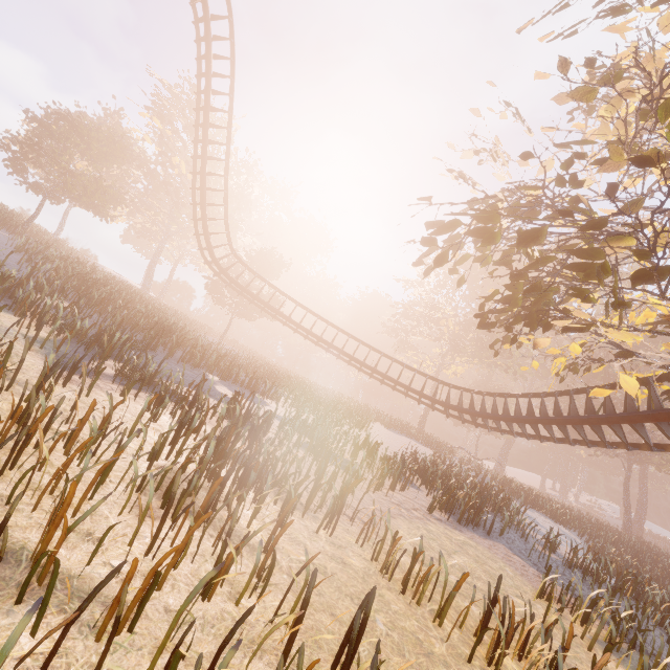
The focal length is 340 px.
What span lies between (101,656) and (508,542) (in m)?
14.7

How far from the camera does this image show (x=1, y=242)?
66.5 feet

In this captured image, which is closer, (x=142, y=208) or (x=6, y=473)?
(x=6, y=473)

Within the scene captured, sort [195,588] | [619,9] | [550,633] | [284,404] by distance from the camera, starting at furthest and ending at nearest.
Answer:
1. [284,404]
2. [619,9]
3. [550,633]
4. [195,588]

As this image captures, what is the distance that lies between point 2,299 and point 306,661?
13733mm

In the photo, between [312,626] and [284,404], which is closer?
[312,626]

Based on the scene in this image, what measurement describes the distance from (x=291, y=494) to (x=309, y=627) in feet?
8.96

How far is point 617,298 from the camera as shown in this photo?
20.7ft

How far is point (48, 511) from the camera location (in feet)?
14.3

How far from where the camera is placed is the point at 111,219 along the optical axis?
32.9m

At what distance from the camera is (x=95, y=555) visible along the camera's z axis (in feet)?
13.3

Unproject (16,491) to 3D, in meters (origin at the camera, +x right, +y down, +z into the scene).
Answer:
(-4.20, 2.06, 4.41)

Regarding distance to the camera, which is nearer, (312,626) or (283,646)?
(283,646)

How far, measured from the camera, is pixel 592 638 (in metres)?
8.38

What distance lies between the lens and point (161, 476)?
5.80m

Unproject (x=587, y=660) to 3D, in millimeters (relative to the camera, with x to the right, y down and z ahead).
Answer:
(5489, 7058, 7273)

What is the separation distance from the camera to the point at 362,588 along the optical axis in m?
5.94

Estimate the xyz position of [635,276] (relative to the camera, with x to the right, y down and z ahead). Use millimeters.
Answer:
(5563, -1074, 6191)

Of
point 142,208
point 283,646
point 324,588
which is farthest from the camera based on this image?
point 142,208

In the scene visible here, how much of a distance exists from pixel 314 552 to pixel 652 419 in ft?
33.9

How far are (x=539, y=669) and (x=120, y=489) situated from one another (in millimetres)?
7965

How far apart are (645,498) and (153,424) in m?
63.8

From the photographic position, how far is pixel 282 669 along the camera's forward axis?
271 centimetres
